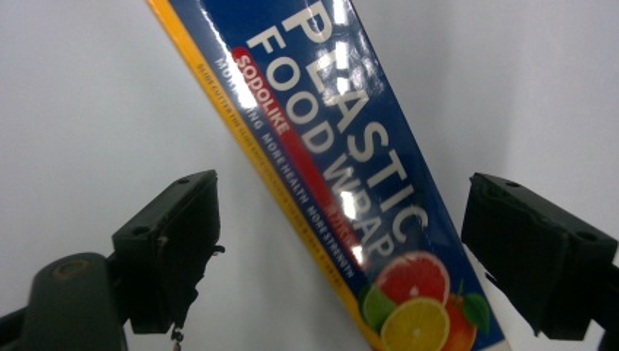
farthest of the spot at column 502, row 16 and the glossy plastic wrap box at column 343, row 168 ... spot at column 502, row 16
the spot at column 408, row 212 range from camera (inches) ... 4
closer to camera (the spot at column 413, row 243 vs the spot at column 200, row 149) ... spot at column 413, row 243
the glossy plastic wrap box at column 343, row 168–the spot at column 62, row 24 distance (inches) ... 5
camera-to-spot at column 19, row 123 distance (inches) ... 5
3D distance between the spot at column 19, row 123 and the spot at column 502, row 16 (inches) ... 9
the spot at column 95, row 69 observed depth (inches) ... 5
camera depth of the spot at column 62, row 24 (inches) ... 5
